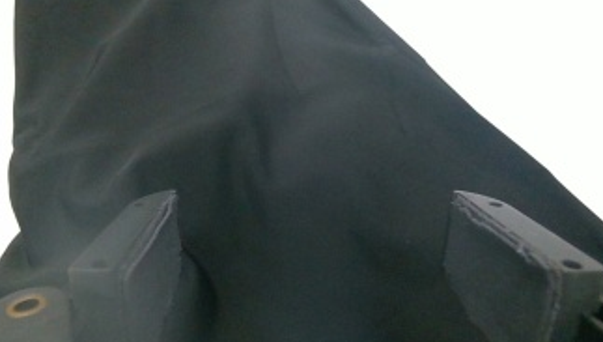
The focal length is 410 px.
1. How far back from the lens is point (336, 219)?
15.2 cm.
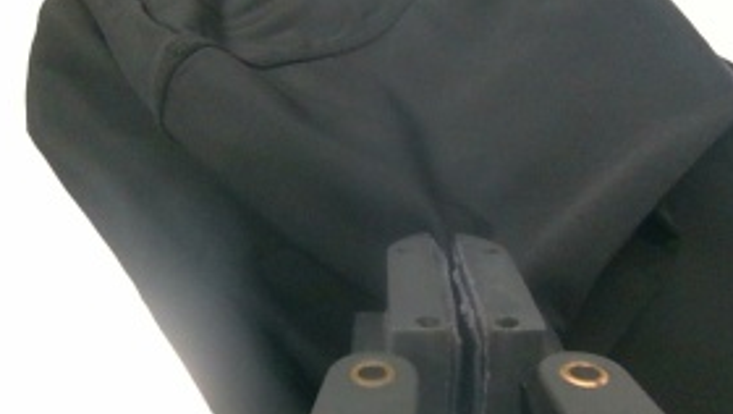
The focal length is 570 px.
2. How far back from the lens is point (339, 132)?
17.1 cm.
